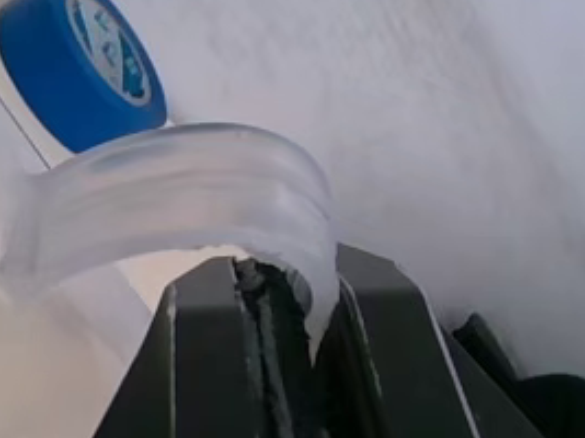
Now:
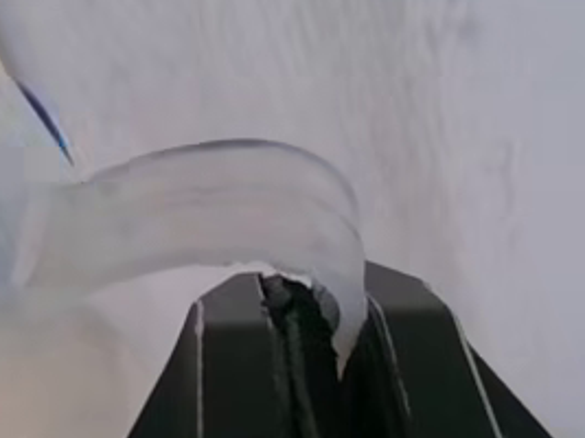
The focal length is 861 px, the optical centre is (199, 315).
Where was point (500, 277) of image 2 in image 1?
[544, 26]
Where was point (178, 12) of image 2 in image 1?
out of view
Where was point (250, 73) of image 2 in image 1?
out of view
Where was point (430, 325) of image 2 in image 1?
on the gripper
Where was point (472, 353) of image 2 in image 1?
on the gripper
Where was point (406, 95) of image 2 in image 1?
out of view
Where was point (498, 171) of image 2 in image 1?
out of view
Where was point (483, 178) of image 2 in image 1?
out of view
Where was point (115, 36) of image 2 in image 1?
out of view
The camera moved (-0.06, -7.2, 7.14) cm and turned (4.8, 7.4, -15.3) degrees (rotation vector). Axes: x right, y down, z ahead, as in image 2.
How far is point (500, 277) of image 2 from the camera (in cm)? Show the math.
Match in image 1: (544, 26)
Lens distortion: small
Corrected for the turn = (544, 26) rotated by (-4.8, -7.4, 15.3) degrees = (466, 194)
Parallax in y = 194 - 277 = -83 px
Pixels from centre = 194 - 315 = -121 px
Depth = (focal length * move down - pixels from centre * move ahead) / parallax = (861 * (-7.2) - (-121) * 7.14) / (-83) = (-6199.2 - (-863.94)) / (-83) = -5335.26 / (-83) = 64.3 cm
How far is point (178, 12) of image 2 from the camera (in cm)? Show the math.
Match in image 1: out of view, so can't triangulate
Depth ~ 55.6 cm
